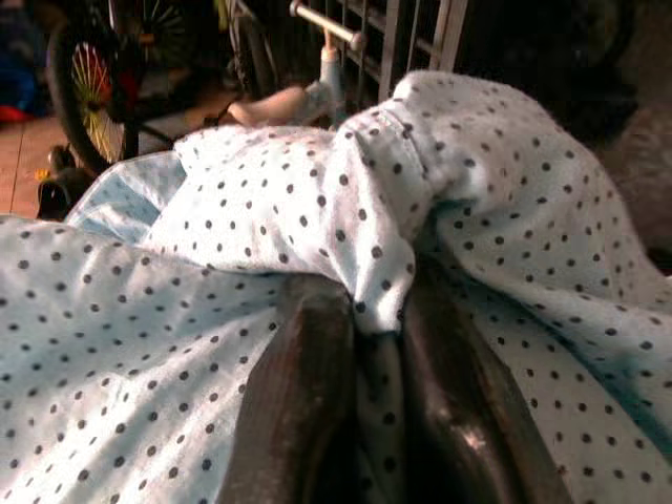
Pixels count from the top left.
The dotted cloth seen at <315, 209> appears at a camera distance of 7.9cm.
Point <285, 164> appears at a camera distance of 9.2cm.
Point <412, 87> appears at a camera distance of 9.3cm.
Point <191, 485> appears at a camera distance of 8.5cm.
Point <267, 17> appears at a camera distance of 102.6cm.
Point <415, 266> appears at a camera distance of 7.7cm.
